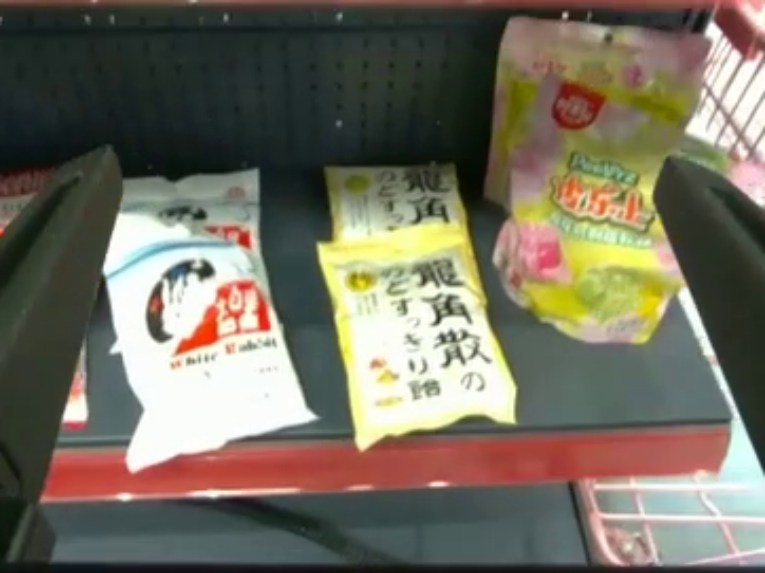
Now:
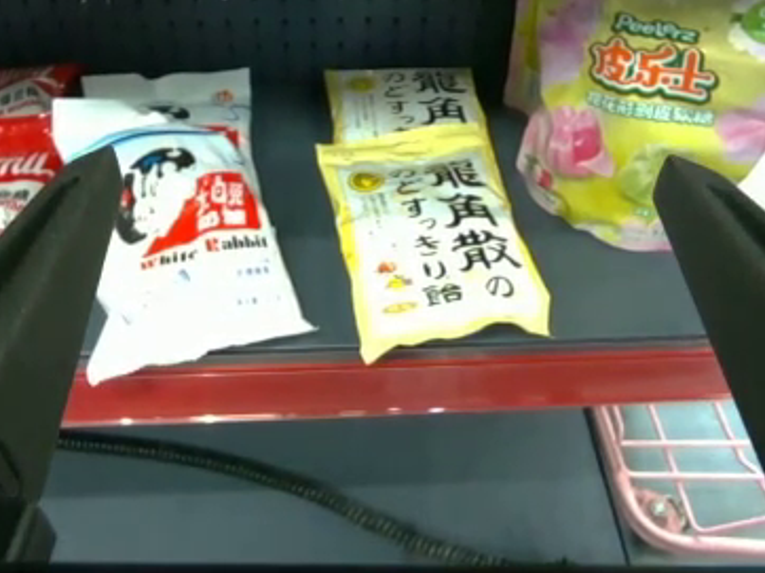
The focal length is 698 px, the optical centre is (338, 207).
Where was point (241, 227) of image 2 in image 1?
[255, 330]
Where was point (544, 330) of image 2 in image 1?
[511, 420]
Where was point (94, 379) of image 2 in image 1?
[134, 466]
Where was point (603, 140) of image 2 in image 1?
[562, 254]
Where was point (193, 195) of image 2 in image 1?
[213, 302]
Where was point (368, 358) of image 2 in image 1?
[362, 446]
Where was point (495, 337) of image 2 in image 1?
[470, 426]
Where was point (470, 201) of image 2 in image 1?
[450, 301]
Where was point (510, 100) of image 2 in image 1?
[489, 193]
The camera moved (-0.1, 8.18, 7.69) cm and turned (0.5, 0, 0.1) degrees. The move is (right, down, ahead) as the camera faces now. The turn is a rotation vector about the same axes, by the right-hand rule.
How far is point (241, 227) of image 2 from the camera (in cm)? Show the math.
Same point in image 1: (255, 330)
Lens distortion: small
Without the rotation = (255, 330) rotated by (-0.5, 0, -0.1) degrees = (255, 336)
Shift in y = 336 - 227 = 109 px
Pixels from centre = 336 - 207 = 129 px
Depth = (focal length × move down - pixels from centre × move ahead) / shift = (698 × 8.18 - 129 × 7.69) / 109 = (5709.64 - 992.01) / 109 = 4717.63 / 109 = 43.3 cm
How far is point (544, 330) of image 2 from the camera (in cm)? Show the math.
Same point in image 1: (511, 420)
Lens distortion: small
Without the rotation = (511, 420) rotated by (-0.5, 0, -0.1) degrees = (512, 426)
Shift in y = 426 - 330 = 96 px
Pixels from centre = 426 - 207 = 219 px
Depth = (focal length × move down - pixels from centre × move ahead) / shift = (698 × 8.18 - 219 × 7.69) / 96 = (5709.64 - 1684.11) / 96 = 4025.53 / 96 = 41.9 cm
